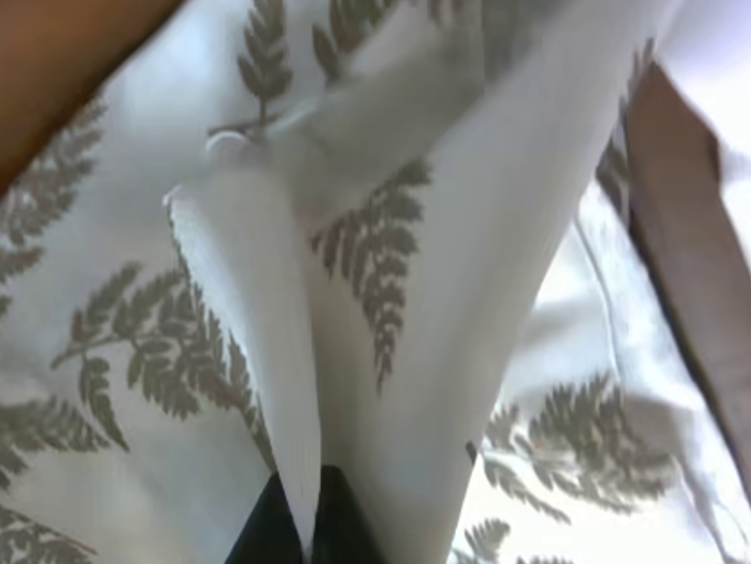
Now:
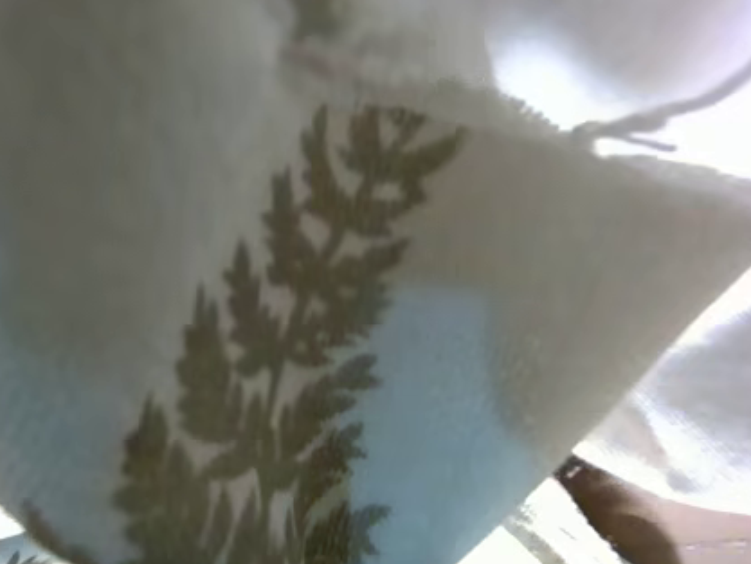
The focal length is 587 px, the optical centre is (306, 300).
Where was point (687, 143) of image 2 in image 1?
out of view
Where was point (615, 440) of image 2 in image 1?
out of view
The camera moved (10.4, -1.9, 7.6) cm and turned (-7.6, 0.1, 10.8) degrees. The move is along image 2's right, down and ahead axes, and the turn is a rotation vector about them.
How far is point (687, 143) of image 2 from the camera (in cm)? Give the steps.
Same point in image 1: out of view, so can't triangulate
Depth by eye ≈ 6.2 cm
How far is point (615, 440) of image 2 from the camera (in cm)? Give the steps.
Same point in image 1: out of view, so can't triangulate
Depth by eye ≈ 7.9 cm
